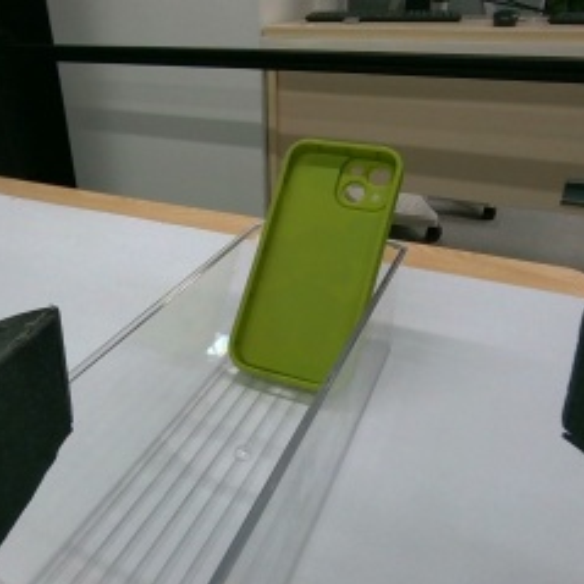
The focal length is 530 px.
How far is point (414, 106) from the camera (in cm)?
135.9
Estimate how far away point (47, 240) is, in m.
0.508
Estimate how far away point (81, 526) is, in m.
0.232
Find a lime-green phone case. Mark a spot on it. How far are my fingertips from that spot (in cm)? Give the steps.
Where the fingertips would meet: pixel (309, 323), depth ≈ 11.2 cm
Lime-green phone case: pixel (323, 235), depth ≈ 32.5 cm
Forward = object depth − fingertip depth = 32.5 − 11.2 = 21.3 cm
Right of the fingertips ≈ 2.5 cm
Down from the fingertips ≈ -4.1 cm
Distance = √(forward² + right² + down²) = √(21.3² + 2.5² + (-4.1)²) = 21.8 cm
